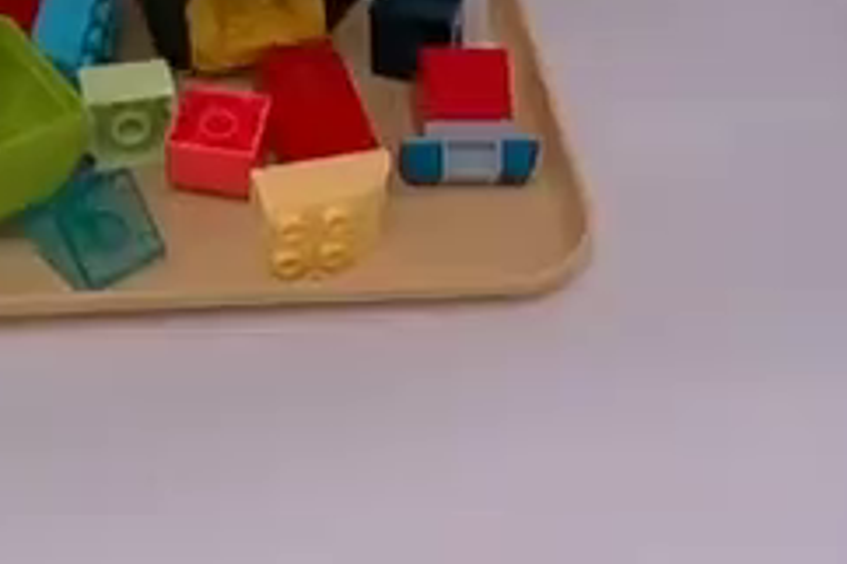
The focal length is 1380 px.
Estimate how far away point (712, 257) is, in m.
0.484
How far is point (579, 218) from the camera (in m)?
0.483
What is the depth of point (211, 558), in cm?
40.1
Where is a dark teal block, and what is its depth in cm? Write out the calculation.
Position in the image: (92, 236)
Endpoints: (52, 269), (142, 196)
Span in the image = √((142 - 52)² + (269 - 196)²) = 116 px
Real span ≈ 4.0 cm
Depth = focal length · real span / span in the image = 1380 · 4.0 / 116 = 47.6 cm
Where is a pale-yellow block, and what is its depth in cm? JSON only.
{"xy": [320, 211], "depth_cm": 45.0}
